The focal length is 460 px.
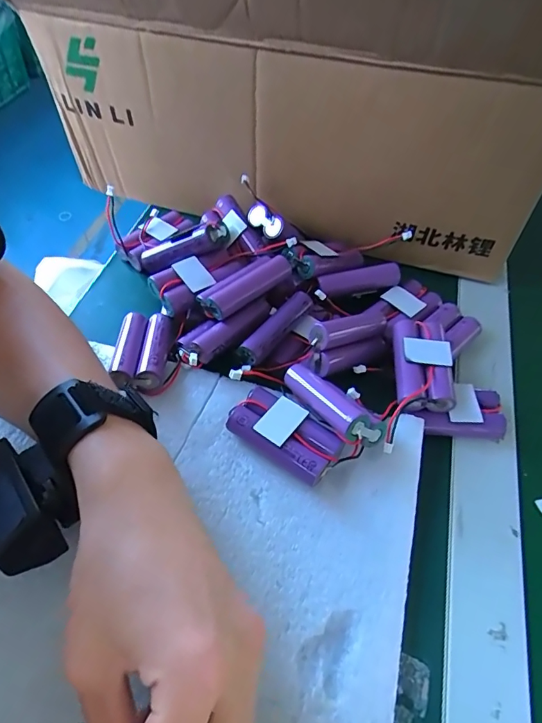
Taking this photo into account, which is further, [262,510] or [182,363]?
[182,363]

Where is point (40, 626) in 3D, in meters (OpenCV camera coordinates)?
(-0.115, 0.132, 0.222)

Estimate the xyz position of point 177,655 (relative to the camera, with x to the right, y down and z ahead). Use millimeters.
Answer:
(-31, 97, 148)

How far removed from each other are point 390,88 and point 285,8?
8.9 cm

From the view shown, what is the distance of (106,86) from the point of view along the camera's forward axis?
0.359 m

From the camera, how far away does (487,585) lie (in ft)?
0.834

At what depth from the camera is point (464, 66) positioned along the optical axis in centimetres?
27.5

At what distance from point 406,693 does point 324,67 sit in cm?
37.0

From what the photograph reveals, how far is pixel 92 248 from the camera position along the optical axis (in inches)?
59.40

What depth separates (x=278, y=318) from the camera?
0.326 metres

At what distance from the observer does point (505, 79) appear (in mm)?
283

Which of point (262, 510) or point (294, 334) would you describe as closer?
point (262, 510)

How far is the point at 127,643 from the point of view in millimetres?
156

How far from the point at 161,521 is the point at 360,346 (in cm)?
19.1

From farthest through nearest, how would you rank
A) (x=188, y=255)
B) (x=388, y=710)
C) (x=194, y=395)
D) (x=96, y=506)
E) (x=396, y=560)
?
(x=188, y=255) → (x=194, y=395) → (x=396, y=560) → (x=388, y=710) → (x=96, y=506)

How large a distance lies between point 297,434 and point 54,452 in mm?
133

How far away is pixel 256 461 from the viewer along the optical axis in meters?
0.282

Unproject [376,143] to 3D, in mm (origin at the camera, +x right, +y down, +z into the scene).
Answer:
(89, -183, 394)

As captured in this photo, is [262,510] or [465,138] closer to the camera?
[262,510]

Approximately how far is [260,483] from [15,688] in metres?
0.153

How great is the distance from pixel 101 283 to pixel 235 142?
0.516ft

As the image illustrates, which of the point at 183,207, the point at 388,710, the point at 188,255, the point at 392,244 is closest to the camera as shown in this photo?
the point at 388,710

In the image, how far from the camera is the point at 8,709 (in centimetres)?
20.2
